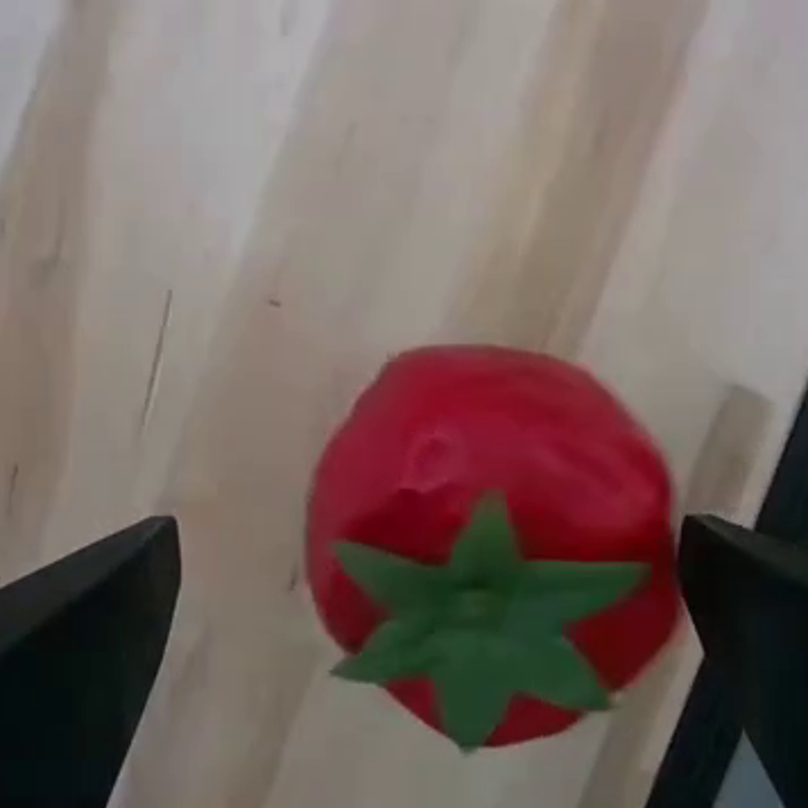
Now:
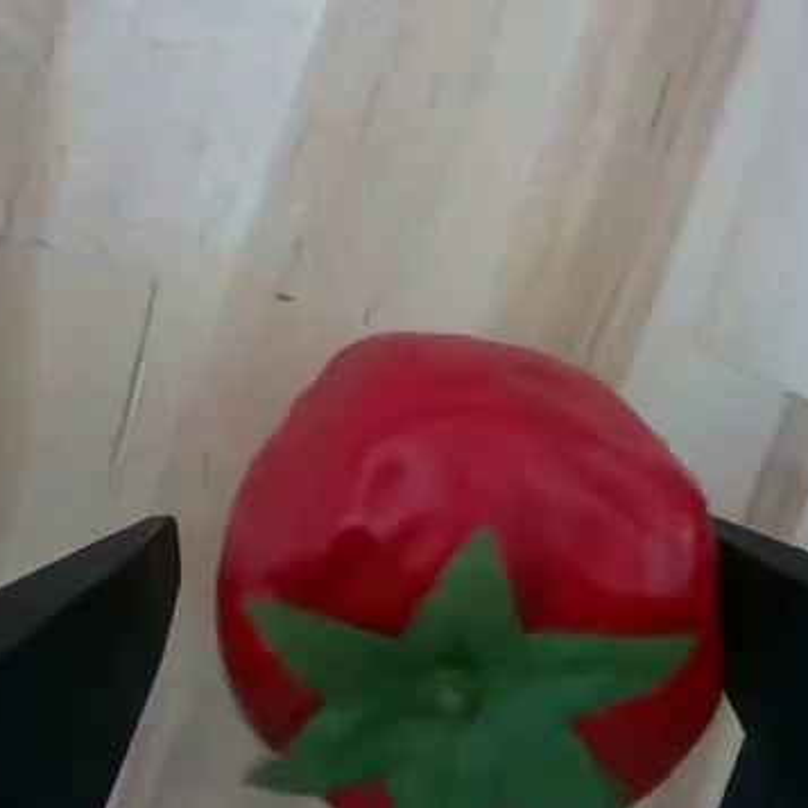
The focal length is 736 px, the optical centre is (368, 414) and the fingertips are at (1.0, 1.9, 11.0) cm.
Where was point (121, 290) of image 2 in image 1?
[143, 299]
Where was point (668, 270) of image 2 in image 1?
[614, 267]
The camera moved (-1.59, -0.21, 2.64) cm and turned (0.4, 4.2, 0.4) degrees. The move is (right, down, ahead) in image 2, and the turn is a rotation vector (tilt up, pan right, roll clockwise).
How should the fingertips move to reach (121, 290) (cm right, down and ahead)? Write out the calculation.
In image 1: (143, 299)
Lens distortion: small
With the camera's turn undone = (143, 299) rotated by (-0.4, -4.2, -0.4) degrees = (82, 303)
Shift in x = 82 - 121 = -39 px
Pixels from centre = 82 - 368 = -286 px
Depth = (focal length * move right - pixels from centre * move ahead) / shift = (736 * (-1.59) - (-286) * 2.64) / (-39) = (-1170.24 - (-755.04)) / (-39) = -415.2 / (-39) = 10.6 cm
Right of the camera = (x - centre x) * depth / focal length = (121 - 368) * 10.6 / 736 = -3.6 cm
Down from the camera = (y - centre y) * depth / focal length = (290 - 414) * 10.6 / 736 = -1.8 cm
Offset = (right, down, depth) - fingertips = (-3.6, -1.8, 10.6) - (1.0, 1.9, 11.0) = (-4.6, -3.7, -0.4) cm
Is that point where the fingertips would close? no
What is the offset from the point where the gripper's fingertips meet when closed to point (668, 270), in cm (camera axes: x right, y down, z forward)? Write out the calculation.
In image 1: (614, 267)
Lens distortion: small
With the camera's turn undone = (614, 267) rotated by (-0.4, -4.2, -0.4) degrees = (554, 274)
Shift in x = 554 - 668 = -114 px
Pixels from centre = 554 - 368 = 186 px
Depth = (focal length * move right - pixels from centre * move ahead) / shift = (736 * (-1.59) - 186 * 2.64) / (-114) = (-1170.24 - 491.04) / (-114) = -1661.28 / (-114) = 14.6 cm
Right of the camera = (x - centre x) * depth / focal length = (668 - 368) * 14.6 / 736 = 6.0 cm
Down from the camera = (y - centre y) * depth / focal length = (270 - 414) * 14.6 / 736 = -2.9 cm
Offset = (right, down, depth) - fingertips = (6.0, -2.9, 14.6) - (1.0, 1.9, 11.0) = (5.0, -4.8, 3.6) cm
Is that point where the fingertips would close? no
